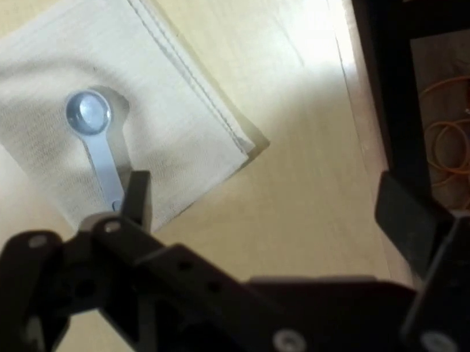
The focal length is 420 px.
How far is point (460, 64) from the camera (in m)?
1.159
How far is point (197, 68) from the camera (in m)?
0.382
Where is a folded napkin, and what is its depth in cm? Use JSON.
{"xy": [174, 133], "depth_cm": 38.4}
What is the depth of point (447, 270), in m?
0.091
